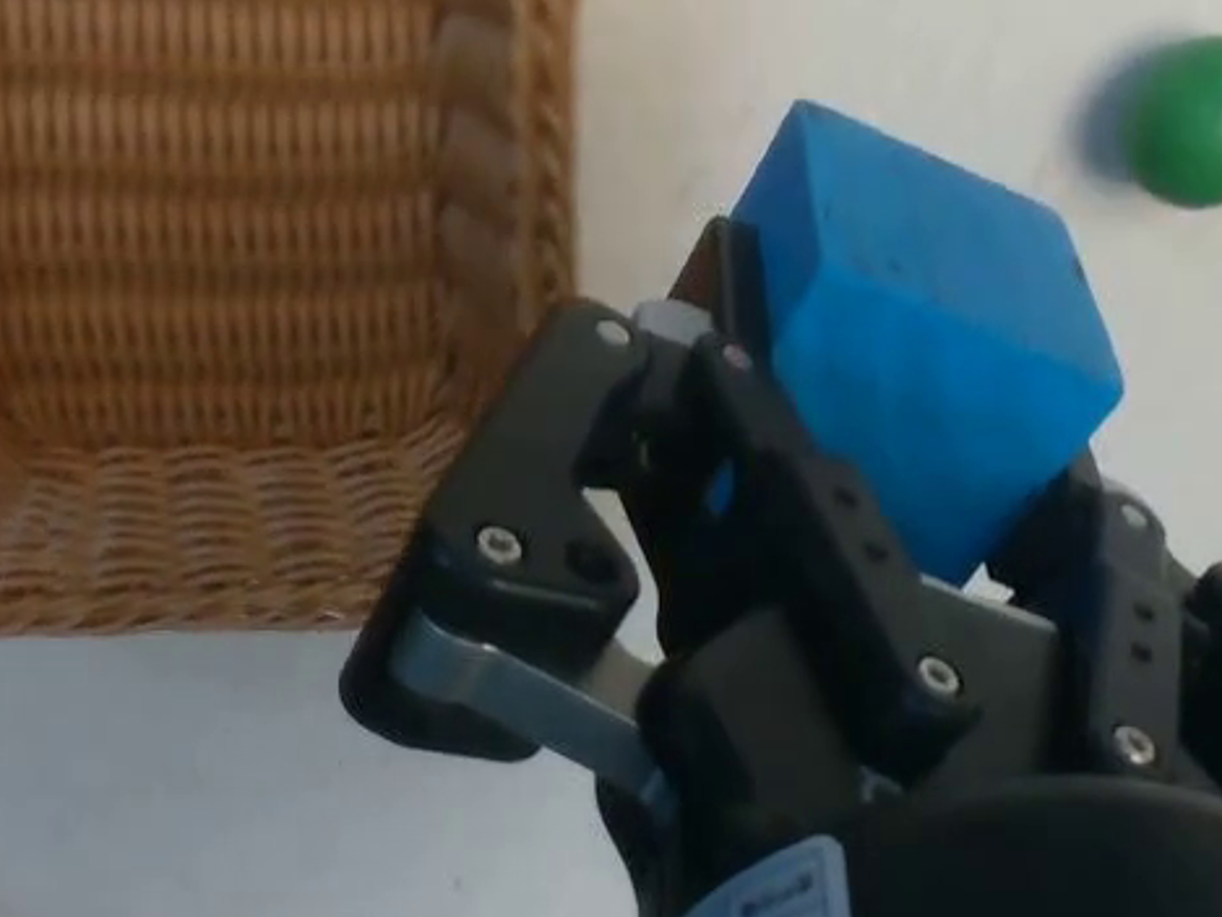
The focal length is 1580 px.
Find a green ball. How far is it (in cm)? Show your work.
Pixel: (1205, 118)
Opposite edges: (1207, 37), (1207, 207)
Apparent size = 207 - 37 = 170 px
Physical size ≈ 4.2 cm
Distance = focal length * physical size / apparent size = 1580 * 4.2 / 170 = 39.0 cm
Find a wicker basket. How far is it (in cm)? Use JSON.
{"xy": [178, 506], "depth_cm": 45.4}
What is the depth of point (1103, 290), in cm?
47.1
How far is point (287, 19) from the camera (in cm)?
39.3
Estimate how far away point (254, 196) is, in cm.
41.7
